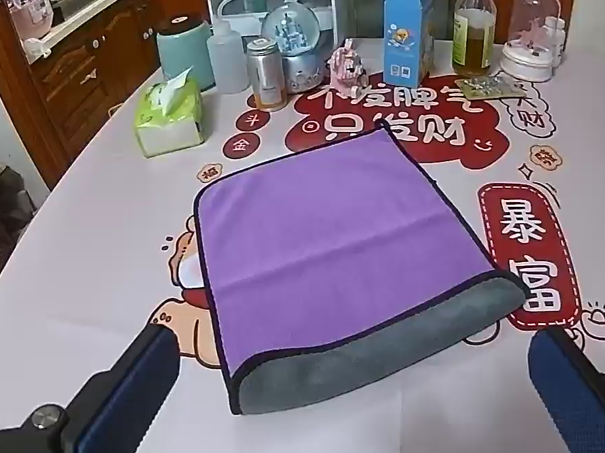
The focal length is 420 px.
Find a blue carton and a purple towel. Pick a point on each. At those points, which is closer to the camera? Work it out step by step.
Blue carton: at (408, 32), depth ≈ 62.9 cm
Purple towel: at (339, 239), depth ≈ 46.0 cm
Depths: 46.0 < 62.9
Closer: purple towel
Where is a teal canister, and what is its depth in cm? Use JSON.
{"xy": [186, 49], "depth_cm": 66.6}
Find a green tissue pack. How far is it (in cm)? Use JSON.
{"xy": [169, 117], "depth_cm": 57.3}
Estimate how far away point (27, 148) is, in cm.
118.2
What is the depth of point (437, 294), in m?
0.40
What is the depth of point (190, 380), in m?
0.35
